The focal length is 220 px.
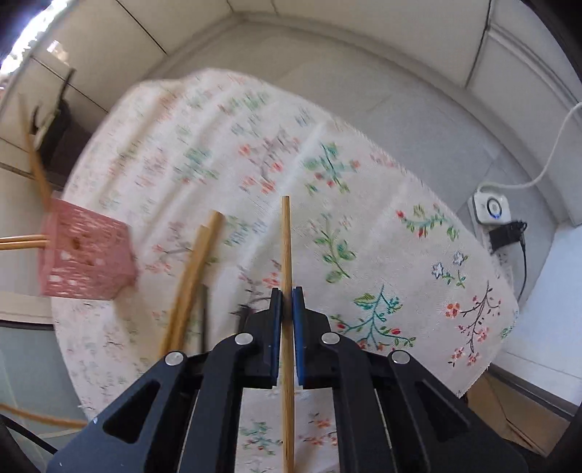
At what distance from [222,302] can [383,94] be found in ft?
1.95

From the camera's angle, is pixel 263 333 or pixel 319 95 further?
pixel 319 95

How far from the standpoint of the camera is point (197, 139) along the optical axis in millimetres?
204

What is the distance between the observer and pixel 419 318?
12.1 centimetres

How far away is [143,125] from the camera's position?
9.59 inches

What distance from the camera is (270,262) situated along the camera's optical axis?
15.8 cm

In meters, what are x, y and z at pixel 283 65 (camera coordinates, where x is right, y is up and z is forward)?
(-0.012, 0.567, 0.564)

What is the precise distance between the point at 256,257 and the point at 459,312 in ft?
0.49

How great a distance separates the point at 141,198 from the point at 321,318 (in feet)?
0.76

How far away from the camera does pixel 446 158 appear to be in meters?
0.38

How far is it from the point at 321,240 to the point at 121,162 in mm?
297

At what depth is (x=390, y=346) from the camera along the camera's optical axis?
0.12 metres

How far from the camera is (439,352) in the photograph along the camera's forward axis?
0.364ft

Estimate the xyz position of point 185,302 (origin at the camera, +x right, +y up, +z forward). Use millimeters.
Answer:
(-84, -51, 166)

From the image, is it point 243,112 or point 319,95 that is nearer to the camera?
point 243,112

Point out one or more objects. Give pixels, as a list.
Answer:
- basket (86, 260)
- white cable (537, 180)

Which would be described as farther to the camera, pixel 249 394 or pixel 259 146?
pixel 259 146

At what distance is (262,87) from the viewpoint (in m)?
0.20
